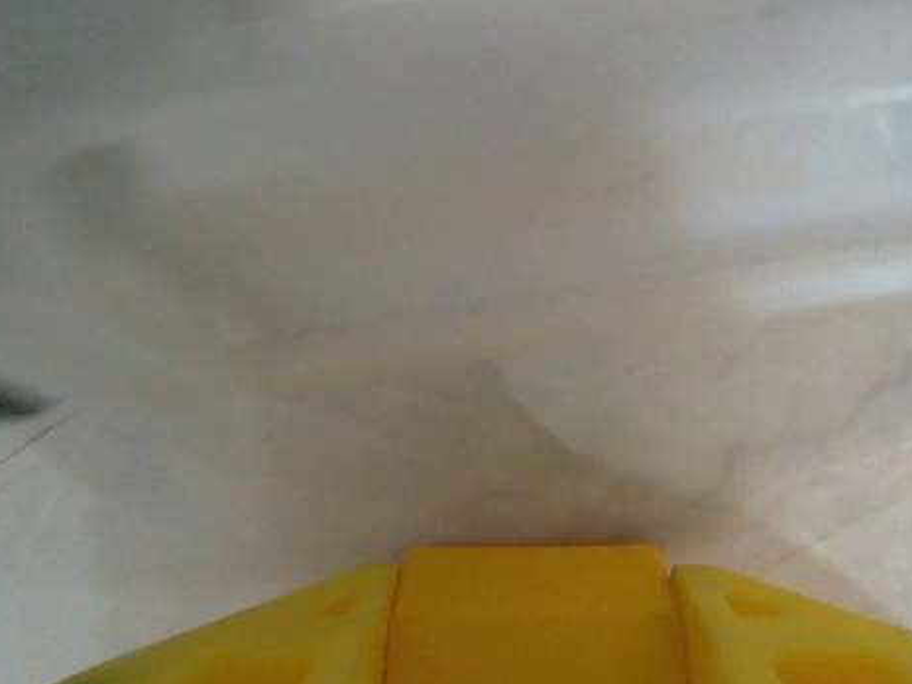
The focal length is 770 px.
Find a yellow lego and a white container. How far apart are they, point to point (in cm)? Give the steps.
Yellow lego: pixel (535, 677), depth ≈ 7.6 cm
White container: pixel (859, 195), depth ≈ 8.7 cm
Difference across the image ≈ 6.1 cm
Depth difference = 8.7 - 7.6 = 1.1 cm
Straight-line distance = √(difference across the image² + depth difference²) = √(6.1² + 1.1²) = 6.2 cm
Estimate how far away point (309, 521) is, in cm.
9.6
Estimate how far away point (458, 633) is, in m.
0.08
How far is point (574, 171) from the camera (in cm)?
8.4
